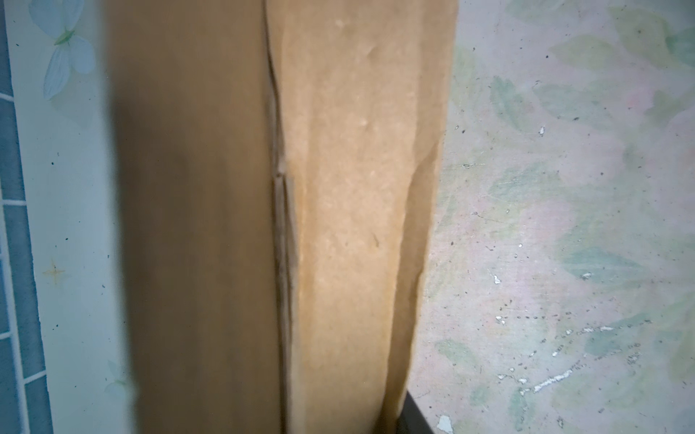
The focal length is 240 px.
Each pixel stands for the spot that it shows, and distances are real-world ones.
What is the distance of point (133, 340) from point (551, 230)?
1.409 feet

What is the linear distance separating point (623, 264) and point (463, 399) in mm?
160

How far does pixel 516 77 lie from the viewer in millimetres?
192

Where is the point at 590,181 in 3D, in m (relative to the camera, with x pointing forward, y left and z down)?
(0.187, -0.194, -0.040)

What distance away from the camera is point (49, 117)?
0.287m

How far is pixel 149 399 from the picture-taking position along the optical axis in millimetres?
279

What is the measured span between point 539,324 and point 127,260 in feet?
1.350

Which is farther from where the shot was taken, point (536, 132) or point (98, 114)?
point (98, 114)

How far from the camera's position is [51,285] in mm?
303

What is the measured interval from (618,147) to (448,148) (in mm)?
119

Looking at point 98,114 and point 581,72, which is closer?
point 581,72

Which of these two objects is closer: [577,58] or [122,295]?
[577,58]

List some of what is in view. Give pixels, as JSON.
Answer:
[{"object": "cardboard", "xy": [346, 225]}]

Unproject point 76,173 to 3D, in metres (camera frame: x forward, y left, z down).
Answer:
(0.284, 0.305, -0.071)

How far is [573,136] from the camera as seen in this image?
0.187m

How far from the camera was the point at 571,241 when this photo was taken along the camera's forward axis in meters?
0.191

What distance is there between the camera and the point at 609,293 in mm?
188

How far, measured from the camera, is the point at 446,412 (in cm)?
21.8
